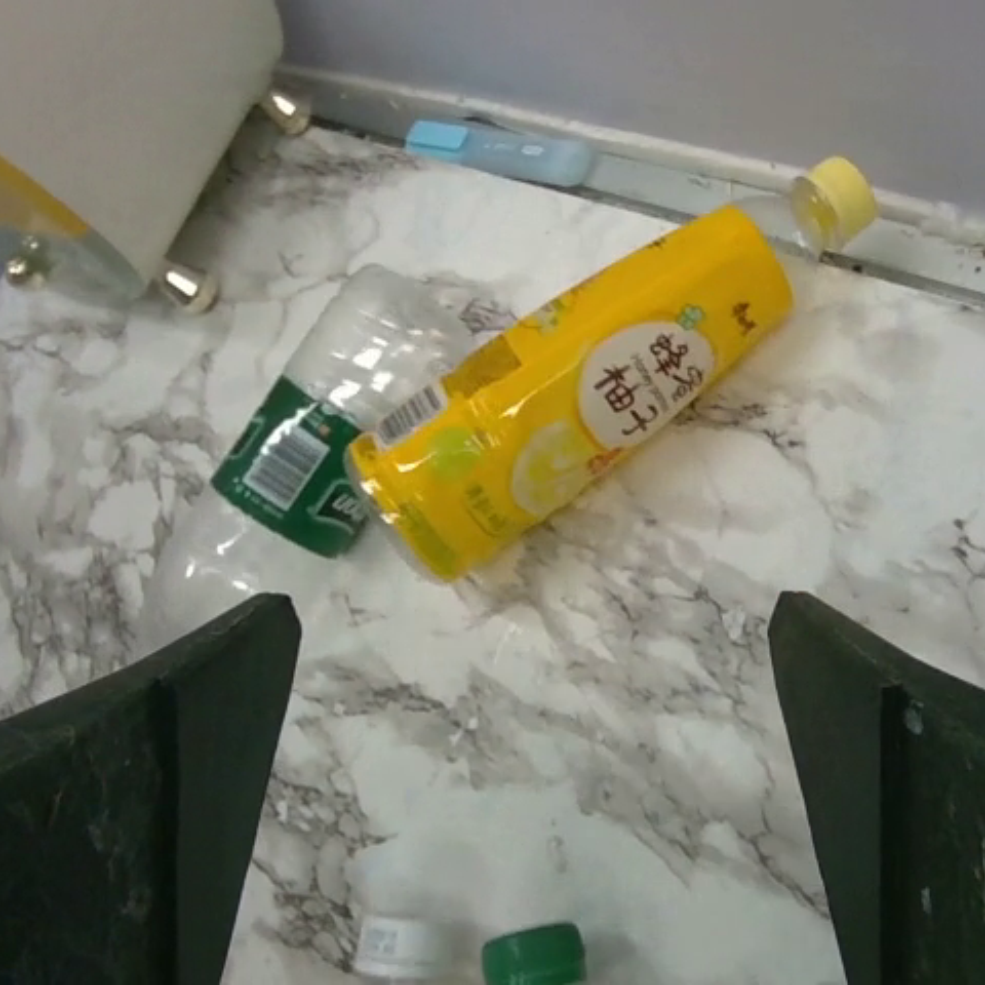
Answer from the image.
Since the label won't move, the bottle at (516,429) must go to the left in the image to meet it.
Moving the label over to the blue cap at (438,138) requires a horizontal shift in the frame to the right.
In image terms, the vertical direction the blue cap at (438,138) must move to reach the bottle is down.
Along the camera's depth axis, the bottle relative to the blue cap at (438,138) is closer.
